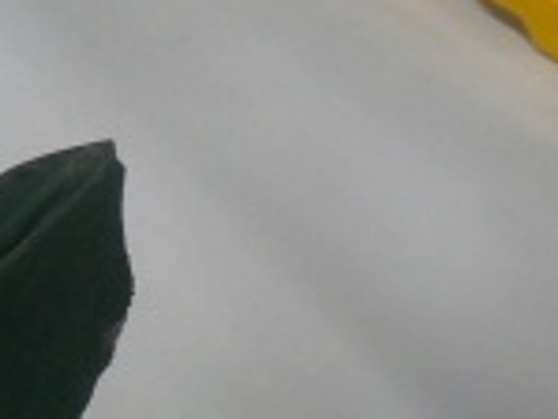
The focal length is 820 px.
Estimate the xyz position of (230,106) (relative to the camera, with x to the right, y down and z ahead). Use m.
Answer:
(-0.014, -0.032, 0.255)

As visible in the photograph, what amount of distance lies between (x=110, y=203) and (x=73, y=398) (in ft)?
0.07

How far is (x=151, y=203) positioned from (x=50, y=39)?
0.08 metres

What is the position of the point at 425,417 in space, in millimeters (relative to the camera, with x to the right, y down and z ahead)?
(34, 48, 190)

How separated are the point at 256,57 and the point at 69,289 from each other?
0.20m

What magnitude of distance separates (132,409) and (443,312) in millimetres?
78

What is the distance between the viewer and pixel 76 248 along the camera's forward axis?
8.3 centimetres

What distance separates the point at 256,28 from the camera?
10.96 inches

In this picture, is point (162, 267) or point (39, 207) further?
point (162, 267)

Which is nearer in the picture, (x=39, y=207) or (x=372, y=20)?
(x=39, y=207)

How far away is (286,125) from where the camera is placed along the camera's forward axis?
250 millimetres

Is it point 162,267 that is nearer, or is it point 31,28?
point 162,267

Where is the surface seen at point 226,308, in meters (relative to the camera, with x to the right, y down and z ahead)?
(-0.012, 0.025, 0.212)

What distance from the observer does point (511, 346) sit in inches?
7.87

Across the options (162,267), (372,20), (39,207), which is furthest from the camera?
(372,20)

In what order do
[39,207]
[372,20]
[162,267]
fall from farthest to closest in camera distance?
[372,20], [162,267], [39,207]

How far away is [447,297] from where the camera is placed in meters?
0.21

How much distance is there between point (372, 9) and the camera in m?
0.28

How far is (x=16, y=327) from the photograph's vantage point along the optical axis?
0.242ft

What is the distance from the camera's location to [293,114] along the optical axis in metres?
0.25

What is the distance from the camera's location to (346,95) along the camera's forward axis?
0.841 ft

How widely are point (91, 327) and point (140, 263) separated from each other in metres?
0.14

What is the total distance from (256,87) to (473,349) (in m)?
0.11
